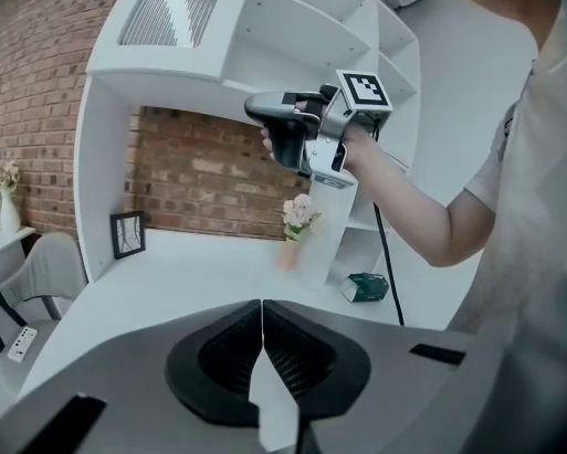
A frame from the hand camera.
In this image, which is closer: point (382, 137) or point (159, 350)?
Point (159, 350).
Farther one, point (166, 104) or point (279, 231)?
Point (279, 231).
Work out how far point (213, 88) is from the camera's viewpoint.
27.3 centimeters.
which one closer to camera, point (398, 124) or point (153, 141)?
Point (153, 141).
